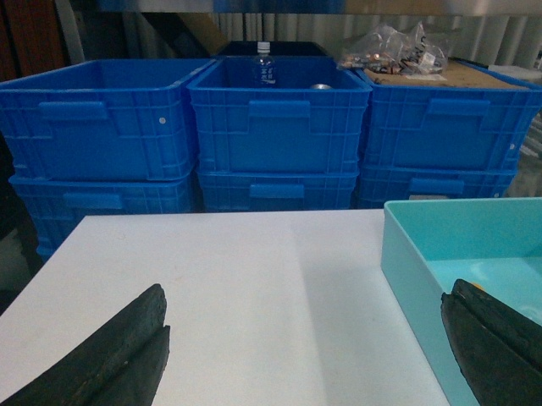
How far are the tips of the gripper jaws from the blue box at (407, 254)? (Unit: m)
0.321

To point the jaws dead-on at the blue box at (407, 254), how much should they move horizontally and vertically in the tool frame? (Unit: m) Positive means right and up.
0.139, -0.170

